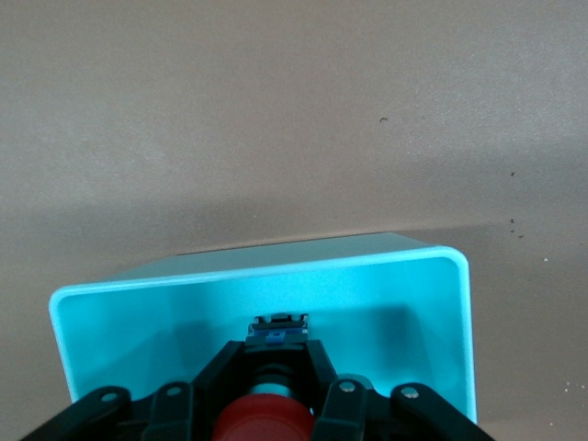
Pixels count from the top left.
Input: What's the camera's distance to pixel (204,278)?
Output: 4.6 inches
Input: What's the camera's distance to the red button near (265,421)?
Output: 4.1 inches
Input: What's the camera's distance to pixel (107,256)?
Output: 7.6 inches
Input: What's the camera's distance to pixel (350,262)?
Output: 4.5 inches
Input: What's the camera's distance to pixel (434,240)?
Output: 7.1 inches
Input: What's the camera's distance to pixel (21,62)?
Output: 7.1 inches
